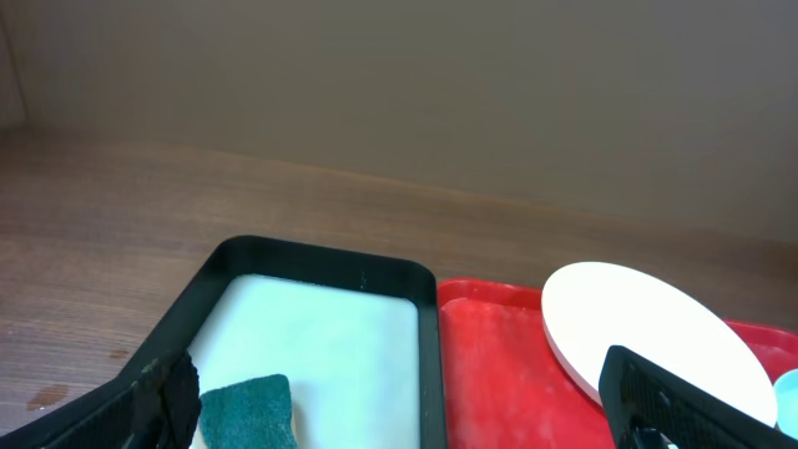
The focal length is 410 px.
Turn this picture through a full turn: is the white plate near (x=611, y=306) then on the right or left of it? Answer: right
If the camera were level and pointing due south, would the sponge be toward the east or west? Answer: east
